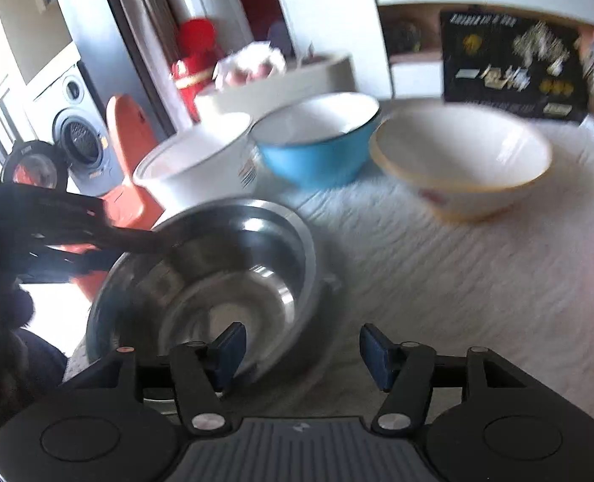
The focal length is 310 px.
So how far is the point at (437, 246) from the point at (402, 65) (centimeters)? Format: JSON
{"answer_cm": 150.3}
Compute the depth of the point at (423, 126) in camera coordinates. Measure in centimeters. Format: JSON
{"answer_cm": 28.2}
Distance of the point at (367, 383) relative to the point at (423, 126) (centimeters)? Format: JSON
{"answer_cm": 24.3}
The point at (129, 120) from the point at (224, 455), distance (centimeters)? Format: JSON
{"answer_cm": 69.0}
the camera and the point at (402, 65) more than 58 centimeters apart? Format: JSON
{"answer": true}
